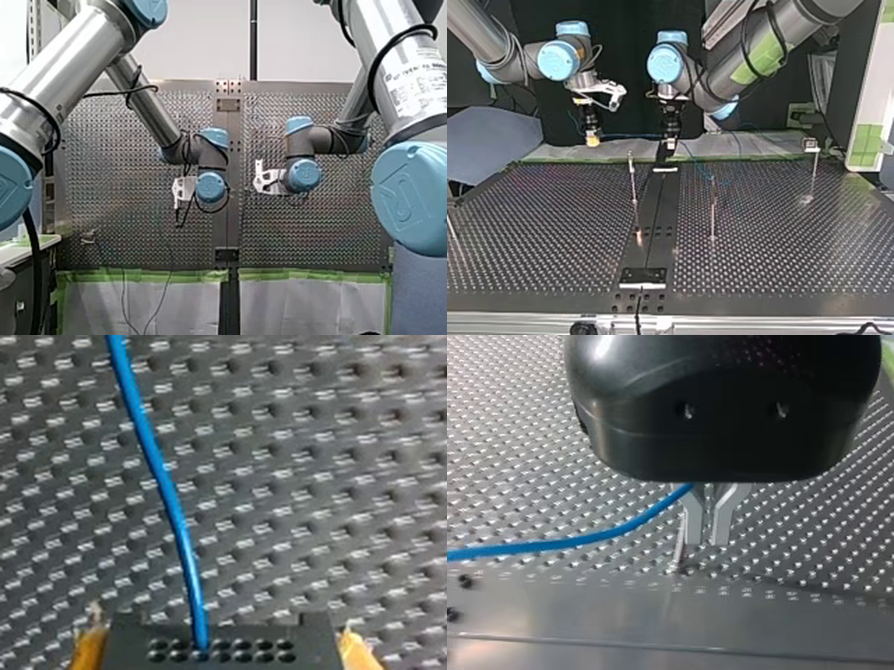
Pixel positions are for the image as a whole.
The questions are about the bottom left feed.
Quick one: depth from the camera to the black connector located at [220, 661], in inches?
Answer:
4.8 inches
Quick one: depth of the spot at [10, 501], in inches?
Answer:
15.2 inches
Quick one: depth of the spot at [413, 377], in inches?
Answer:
12.7 inches
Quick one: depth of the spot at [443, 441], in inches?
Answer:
13.0 inches
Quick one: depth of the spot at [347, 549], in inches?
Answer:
14.0 inches
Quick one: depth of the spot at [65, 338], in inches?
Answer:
13.7 inches
